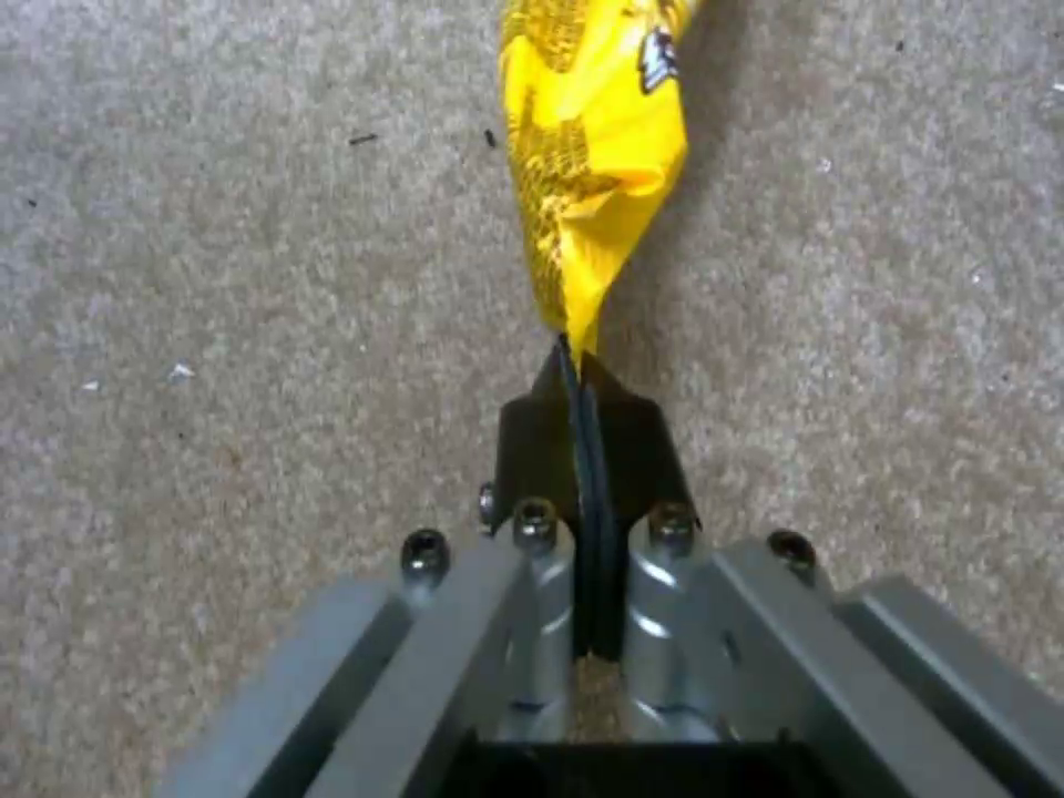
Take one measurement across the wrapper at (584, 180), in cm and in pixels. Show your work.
True size ≈ 3.9 cm
Opposite edges: (513, 180), (676, 180)
Apparent size = 676 − 513 = 163 px
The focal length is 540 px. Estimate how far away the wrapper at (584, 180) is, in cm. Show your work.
Depth = focal length × true size ÷ apparent size = 540 × 3.9 ÷ 163 = 12.9 cm
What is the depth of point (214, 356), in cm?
13.8
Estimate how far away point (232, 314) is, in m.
0.142
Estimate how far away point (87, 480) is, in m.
0.129
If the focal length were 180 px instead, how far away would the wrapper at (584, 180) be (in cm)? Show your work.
Depth = focal length × true size ÷ apparent size = 180 × 3.9 ÷ 163 = 4.3 cm
